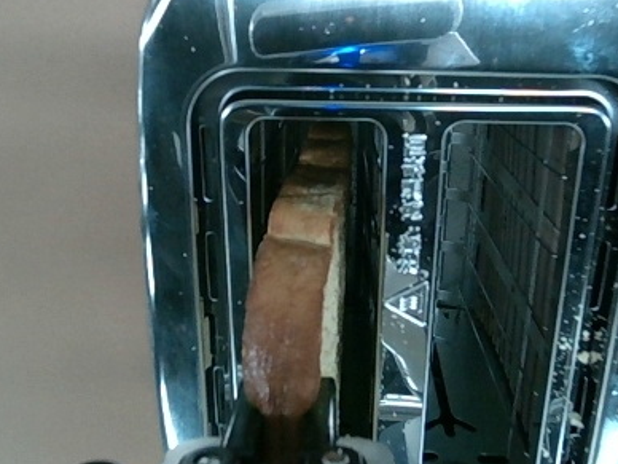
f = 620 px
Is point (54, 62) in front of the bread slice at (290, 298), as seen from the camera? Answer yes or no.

no

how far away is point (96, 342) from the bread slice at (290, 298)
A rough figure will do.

299 millimeters

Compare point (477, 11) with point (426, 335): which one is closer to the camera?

point (477, 11)

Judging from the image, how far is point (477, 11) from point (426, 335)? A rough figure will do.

91 millimeters

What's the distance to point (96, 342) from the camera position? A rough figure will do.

406 millimeters

